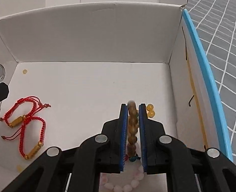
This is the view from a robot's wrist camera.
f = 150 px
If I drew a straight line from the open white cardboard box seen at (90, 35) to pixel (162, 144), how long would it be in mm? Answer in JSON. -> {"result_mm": 202}
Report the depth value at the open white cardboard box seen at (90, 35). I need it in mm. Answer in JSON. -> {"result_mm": 225}
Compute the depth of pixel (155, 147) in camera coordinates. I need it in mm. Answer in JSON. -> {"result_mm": 76}
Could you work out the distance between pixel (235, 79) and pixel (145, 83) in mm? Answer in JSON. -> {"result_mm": 185}
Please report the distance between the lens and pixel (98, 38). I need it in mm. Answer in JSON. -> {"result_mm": 228}
